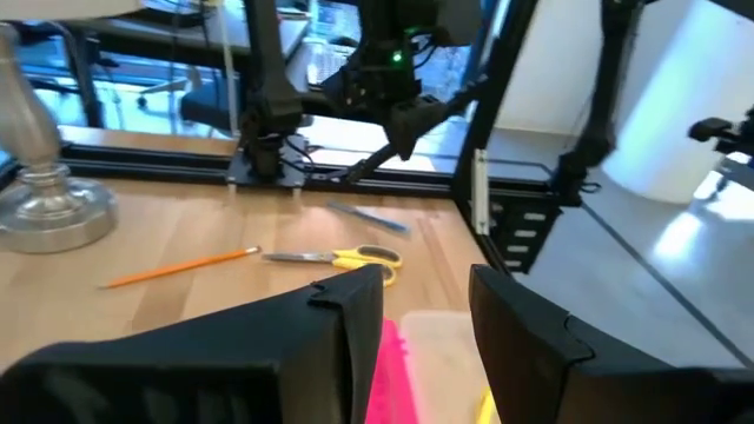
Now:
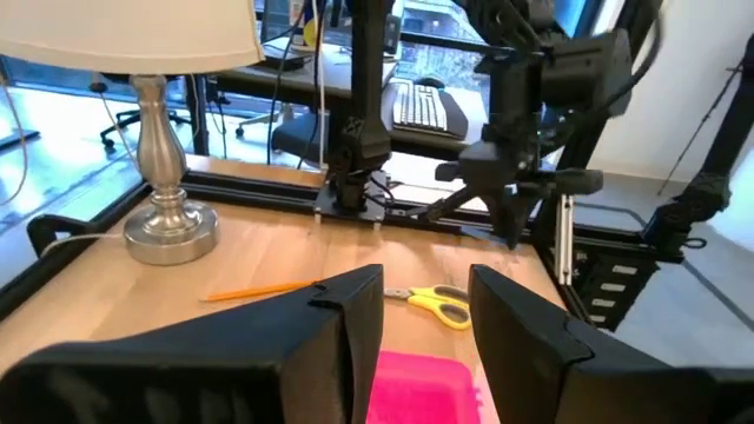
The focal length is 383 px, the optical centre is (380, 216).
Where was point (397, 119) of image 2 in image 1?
[312, 80]
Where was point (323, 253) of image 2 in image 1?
[241, 225]
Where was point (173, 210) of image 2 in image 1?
[53, 189]
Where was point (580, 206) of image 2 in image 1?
[496, 162]
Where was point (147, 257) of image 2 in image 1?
[26, 245]
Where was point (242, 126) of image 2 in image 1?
[144, 95]
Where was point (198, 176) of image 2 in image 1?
[86, 150]
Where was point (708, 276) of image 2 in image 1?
[605, 218]
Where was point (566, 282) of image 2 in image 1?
[483, 231]
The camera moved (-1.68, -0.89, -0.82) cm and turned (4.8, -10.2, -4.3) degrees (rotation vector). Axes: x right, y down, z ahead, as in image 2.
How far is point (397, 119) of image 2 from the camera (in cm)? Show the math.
Same point in image 1: (312, 80)
Lens distortion: small
Without the rotation = (312, 80) rotated by (-4.8, 10.2, 4.3) degrees = (390, 115)
Disparity in x = 390 - 397 = -7 px, too small to triangulate
Depth by eye ≈ 96.8 cm
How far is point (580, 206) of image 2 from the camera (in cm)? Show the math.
Same point in image 1: (496, 162)
Lens distortion: small
Without the rotation = (496, 162) rotated by (-4.8, 10.2, 4.3) degrees = (577, 204)
Disparity in x = 577 - 580 = -3 px, too small to triangulate
Depth by eye ≈ 275.0 cm
